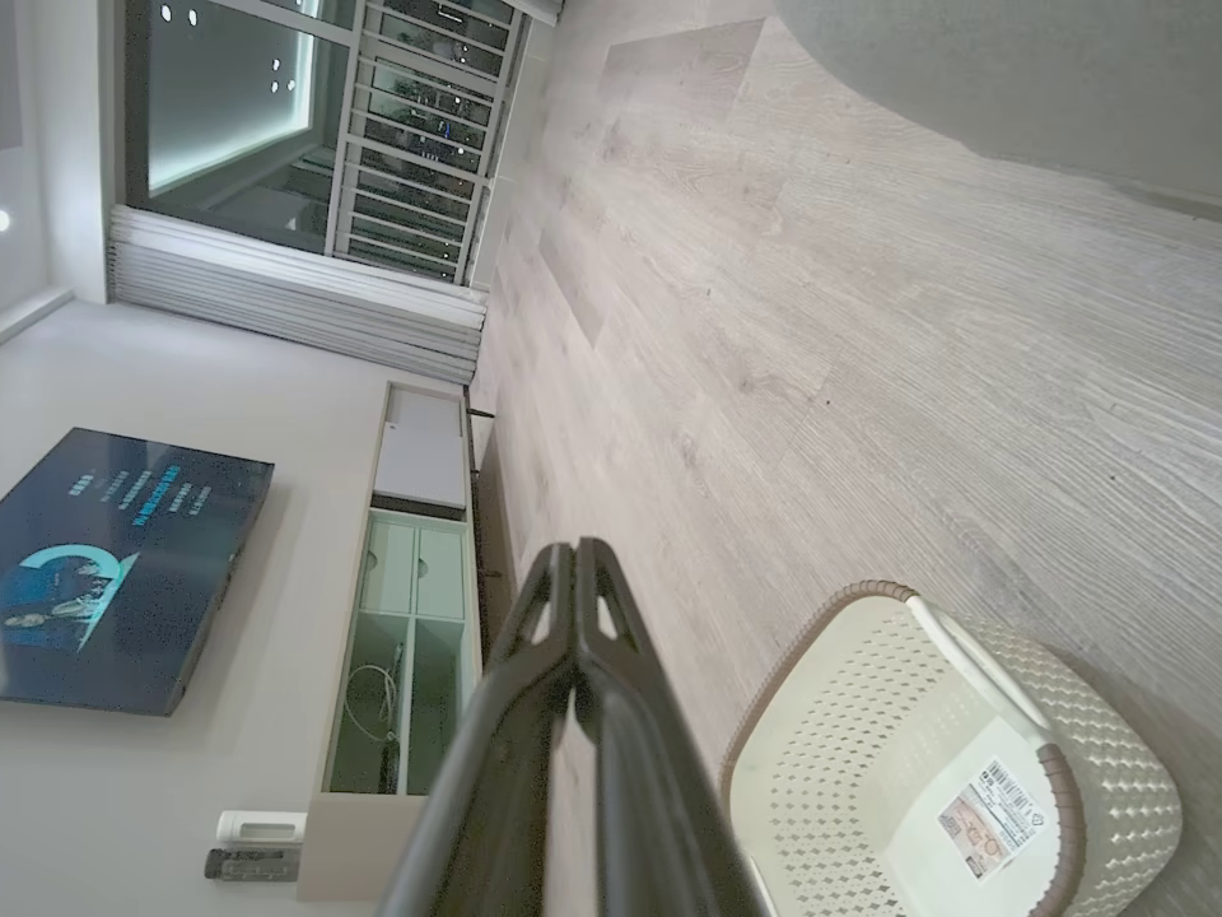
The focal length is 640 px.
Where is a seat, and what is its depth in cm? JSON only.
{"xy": [942, 785], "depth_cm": 52.9}
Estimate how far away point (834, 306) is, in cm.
79.2
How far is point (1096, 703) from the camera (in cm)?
40.3
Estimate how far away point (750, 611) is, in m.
0.855
